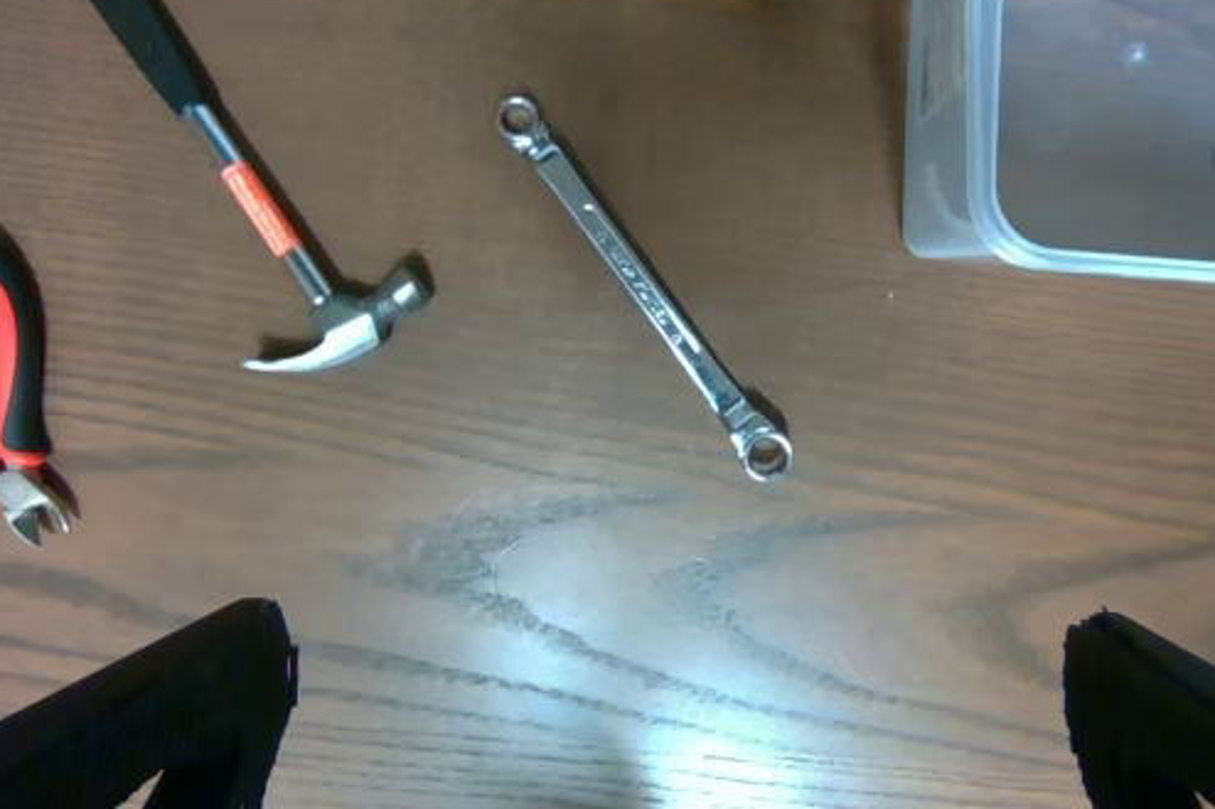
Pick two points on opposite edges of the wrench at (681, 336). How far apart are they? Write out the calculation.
Real size ≈ 17.0 cm
Opposite edges: (510, 98), (782, 476)
Size in the image = √((782 - 510)² + (476 - 98)²) = 466 px
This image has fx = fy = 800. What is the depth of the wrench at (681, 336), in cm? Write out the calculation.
Distance from the camera = focal length × real size / size in the image = 800 × 17.0 / 466 = 29.2 cm
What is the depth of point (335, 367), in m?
0.290
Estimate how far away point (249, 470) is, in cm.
28.9
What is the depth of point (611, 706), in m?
0.297
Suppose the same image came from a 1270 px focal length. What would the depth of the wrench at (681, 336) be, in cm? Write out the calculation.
Distance from the camera = focal length × real size / size in the image = 1270 × 17.0 / 466 = 46.3 cm
